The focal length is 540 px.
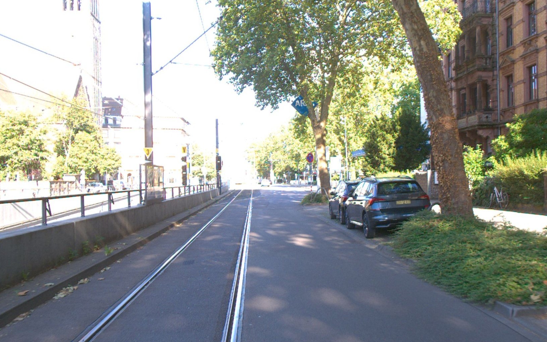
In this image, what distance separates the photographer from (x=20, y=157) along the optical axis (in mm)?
45821

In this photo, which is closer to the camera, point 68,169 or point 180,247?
point 180,247

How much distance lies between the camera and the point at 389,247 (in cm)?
1147

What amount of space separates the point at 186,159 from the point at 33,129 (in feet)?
81.4

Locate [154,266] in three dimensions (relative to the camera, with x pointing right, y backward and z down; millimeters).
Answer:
(-2082, -9427, 1605)

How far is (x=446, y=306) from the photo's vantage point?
21.0 feet

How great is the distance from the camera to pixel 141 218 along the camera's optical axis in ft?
50.5

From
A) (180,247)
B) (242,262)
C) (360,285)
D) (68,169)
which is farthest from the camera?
(68,169)

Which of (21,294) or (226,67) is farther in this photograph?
(226,67)

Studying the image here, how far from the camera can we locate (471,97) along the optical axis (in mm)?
39698

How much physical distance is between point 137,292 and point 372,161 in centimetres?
3974

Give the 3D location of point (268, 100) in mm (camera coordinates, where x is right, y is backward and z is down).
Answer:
(-308, -35756, -4435)

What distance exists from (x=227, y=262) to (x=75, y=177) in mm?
68515

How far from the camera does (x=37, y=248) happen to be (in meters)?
7.94

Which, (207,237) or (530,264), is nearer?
(530,264)

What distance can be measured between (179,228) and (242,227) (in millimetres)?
1969

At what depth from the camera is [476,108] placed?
36221mm

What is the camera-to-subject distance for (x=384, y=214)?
1371 cm

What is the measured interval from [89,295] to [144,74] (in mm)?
11639

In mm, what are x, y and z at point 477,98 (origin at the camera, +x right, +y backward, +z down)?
(13610, -36170, -4581)

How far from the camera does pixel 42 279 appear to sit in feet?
24.6

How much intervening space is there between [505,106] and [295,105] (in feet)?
47.3

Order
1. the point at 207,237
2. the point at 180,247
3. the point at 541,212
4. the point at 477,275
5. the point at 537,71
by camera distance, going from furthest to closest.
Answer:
the point at 537,71
the point at 541,212
the point at 207,237
the point at 180,247
the point at 477,275
